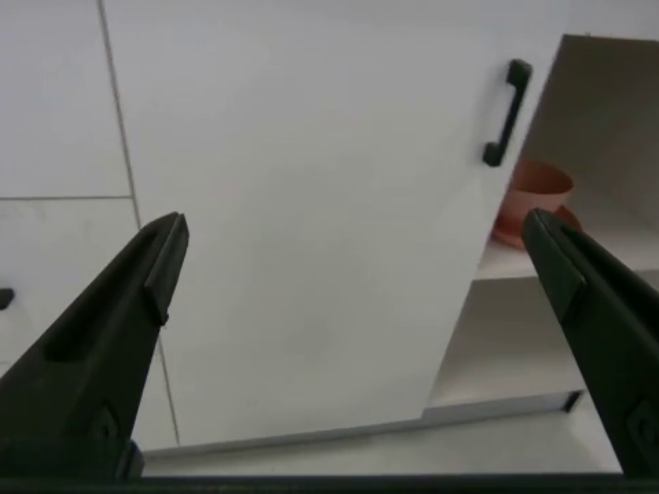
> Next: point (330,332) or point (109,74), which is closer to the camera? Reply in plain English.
Point (109,74) is nearer the lens.
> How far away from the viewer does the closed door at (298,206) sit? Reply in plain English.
It's about 44 cm away.
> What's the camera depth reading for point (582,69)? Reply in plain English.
Approximately 82 cm.
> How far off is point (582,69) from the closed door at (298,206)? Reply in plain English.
Straight line: 69 cm.
